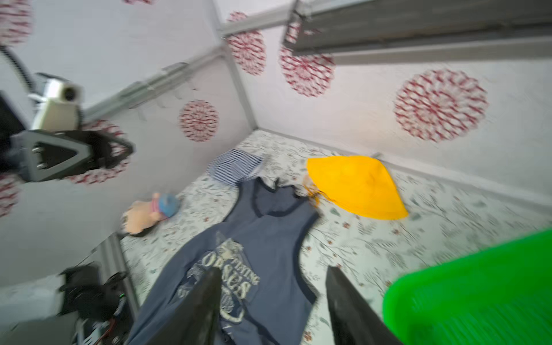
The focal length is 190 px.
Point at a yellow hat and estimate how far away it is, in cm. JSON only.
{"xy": [353, 178], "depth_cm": 54.9}
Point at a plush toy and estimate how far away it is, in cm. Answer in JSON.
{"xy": [144, 213], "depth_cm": 63.9}
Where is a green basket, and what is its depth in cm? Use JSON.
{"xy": [480, 300], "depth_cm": 31.2}
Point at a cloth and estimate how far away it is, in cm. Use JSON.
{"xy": [233, 168], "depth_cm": 74.1}
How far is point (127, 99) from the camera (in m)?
0.63
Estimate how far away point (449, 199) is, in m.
0.45
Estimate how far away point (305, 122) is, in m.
0.77
